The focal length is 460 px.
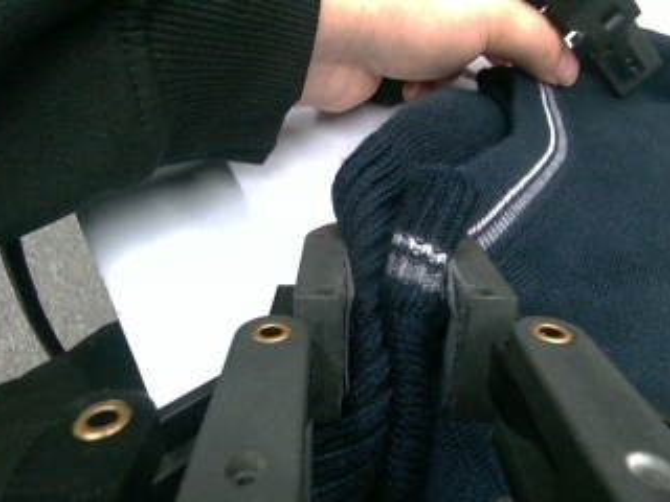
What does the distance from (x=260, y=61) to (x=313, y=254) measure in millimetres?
86

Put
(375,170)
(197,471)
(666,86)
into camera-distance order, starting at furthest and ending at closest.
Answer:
(666,86)
(375,170)
(197,471)

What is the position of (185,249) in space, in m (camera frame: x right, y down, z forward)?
(-0.059, 0.000, 0.183)

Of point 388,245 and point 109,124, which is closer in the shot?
point 388,245

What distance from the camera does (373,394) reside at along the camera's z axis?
0.292 ft

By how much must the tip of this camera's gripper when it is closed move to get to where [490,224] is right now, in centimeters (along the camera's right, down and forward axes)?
(4.5, -1.6, 5.4)

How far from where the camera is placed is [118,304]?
0.557 ft

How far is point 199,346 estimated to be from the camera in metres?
0.161

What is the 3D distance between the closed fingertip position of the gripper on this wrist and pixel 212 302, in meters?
0.083

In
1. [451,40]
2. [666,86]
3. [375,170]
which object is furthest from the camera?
[666,86]

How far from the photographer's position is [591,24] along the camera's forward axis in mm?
203

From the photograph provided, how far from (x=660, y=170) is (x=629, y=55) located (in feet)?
0.209

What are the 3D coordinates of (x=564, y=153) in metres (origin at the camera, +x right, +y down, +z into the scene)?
(0.101, -0.043, 0.196)

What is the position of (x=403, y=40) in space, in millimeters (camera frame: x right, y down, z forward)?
(27, -83, 177)

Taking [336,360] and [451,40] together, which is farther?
[451,40]

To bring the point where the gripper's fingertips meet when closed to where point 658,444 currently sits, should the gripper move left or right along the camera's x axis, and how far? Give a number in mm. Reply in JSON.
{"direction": "right", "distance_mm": 23}

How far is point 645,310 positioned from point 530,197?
0.187 feet

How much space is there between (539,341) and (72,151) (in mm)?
135

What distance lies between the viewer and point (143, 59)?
13.1cm

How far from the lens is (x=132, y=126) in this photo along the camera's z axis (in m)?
0.140

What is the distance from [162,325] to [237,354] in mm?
110

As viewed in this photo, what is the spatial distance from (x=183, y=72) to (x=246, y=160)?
53mm

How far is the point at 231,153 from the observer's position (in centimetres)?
17.9

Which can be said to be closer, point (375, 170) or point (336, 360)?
point (336, 360)

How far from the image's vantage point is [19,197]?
0.444 feet

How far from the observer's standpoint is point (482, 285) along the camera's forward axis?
8.3 cm

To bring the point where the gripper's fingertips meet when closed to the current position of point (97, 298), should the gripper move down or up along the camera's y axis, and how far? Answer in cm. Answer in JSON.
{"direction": "down", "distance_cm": 8.8}
